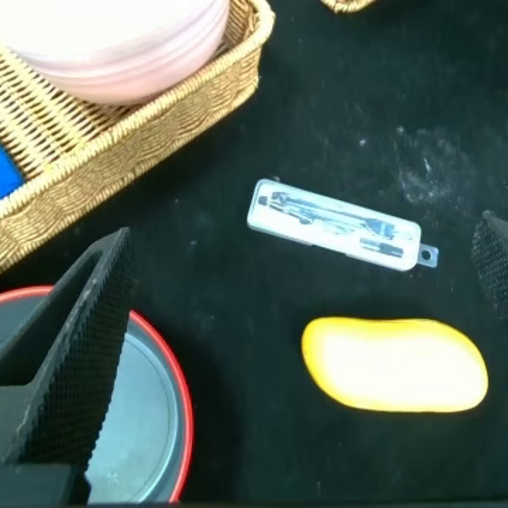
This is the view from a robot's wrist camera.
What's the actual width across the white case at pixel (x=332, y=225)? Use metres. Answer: 0.037 metres.
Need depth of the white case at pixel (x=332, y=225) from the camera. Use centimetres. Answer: 32.7 centimetres.
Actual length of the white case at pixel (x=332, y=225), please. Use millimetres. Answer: 145 millimetres.
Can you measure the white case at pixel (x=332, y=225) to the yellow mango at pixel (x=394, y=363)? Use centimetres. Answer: 10.6 centimetres.
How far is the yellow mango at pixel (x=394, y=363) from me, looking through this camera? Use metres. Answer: 0.273 metres.
